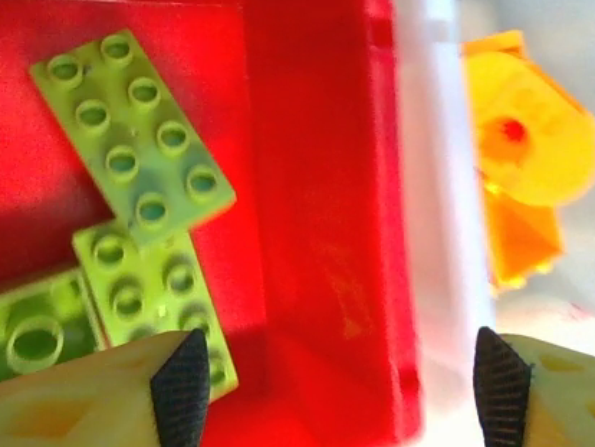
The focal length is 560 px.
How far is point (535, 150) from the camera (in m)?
0.20
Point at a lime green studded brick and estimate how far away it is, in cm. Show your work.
Location: (160, 181)
Opposite edges: (79, 47), (189, 226)
Size in pixels = sqrt((189 - 79)^2 + (226 - 47)^2) = 210 px
True size ≈ 6.1 cm
Distance from the camera = focal length * true size / size in pixels = 560 * 6.1 / 210 = 16.3 cm
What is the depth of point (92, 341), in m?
0.16
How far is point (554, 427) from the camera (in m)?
0.06
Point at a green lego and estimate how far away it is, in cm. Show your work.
Location: (148, 292)
Opposite edges: (103, 330), (209, 293)
Size in pixels = sqrt((209 - 103)^2 + (330 - 293)^2) = 112 px
True size ≈ 3.1 cm
Distance from the camera = focal length * true size / size in pixels = 560 * 3.1 / 112 = 15.5 cm
